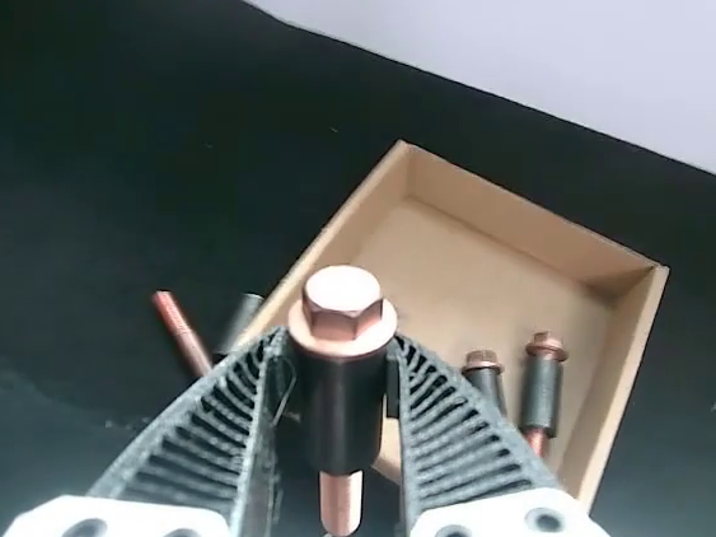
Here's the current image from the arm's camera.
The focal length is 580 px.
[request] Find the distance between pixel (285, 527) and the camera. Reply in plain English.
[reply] Pixel (285, 527) sits 0.269 m from the camera.
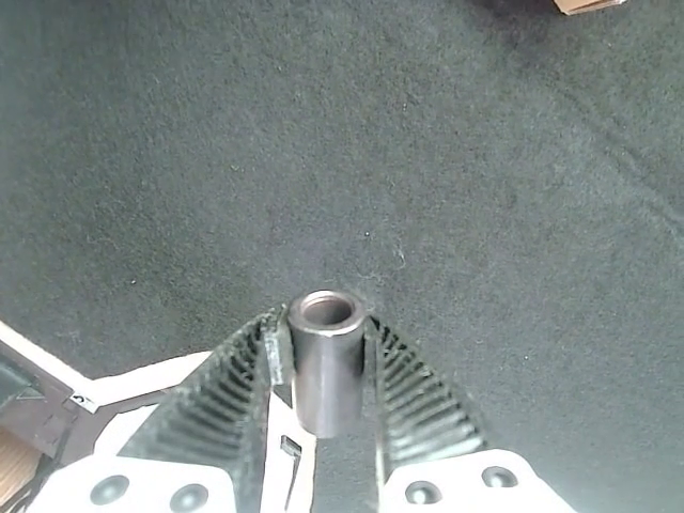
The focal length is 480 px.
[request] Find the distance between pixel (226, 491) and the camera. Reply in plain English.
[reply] Pixel (226, 491) sits 0.075 m from the camera.
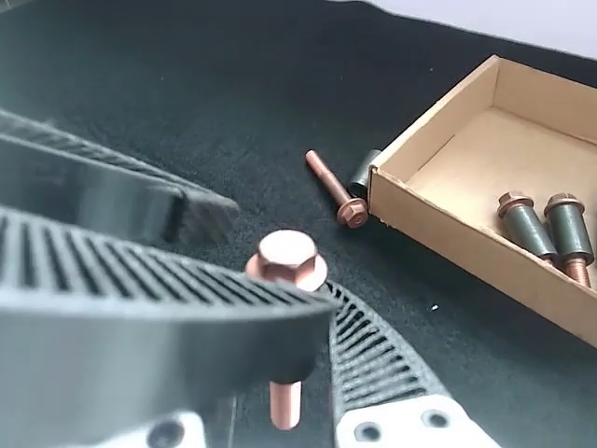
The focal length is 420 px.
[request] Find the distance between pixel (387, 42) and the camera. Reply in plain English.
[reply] Pixel (387, 42) sits 0.422 m from the camera.
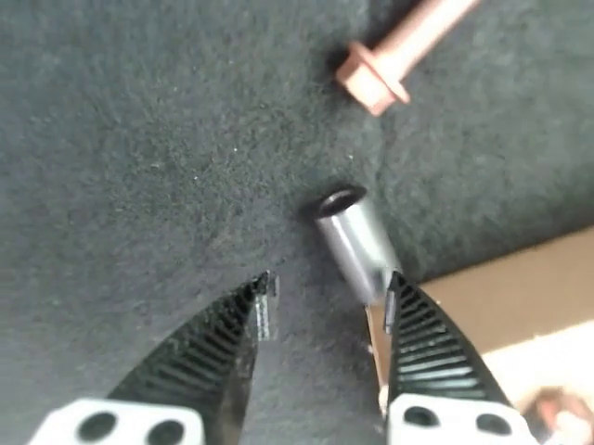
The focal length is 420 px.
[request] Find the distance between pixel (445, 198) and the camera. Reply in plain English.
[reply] Pixel (445, 198) sits 0.156 m from the camera.
